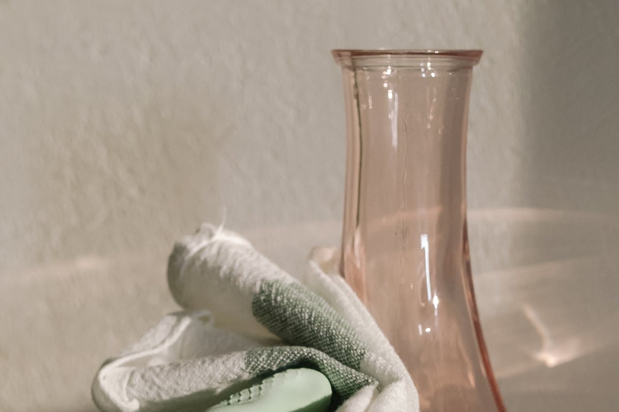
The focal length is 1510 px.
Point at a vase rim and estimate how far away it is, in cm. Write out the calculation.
Location: (406, 57)
Endpoints: (334, 57), (481, 55)
Apparent size = √((481 - 334)² + (57 - 55)²) = 147 px
True size ≈ 4.1 cm
Distance from the camera = focal length × true size / apparent size = 1510 × 4.1 / 147 = 42.1 cm
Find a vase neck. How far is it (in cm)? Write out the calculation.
Location: (406, 185)
Endpoints: (406, 54), (406, 358)
Apparent size = 358 - 54 = 304 px
True size ≈ 8.9 cm
Distance from the camera = focal length × true size / apparent size = 1510 × 8.9 / 304 = 44.2 cm
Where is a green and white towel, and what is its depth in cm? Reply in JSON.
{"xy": [241, 353], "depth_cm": 41.0}
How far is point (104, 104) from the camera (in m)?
0.533
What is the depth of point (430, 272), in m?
0.442
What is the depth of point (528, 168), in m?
0.498
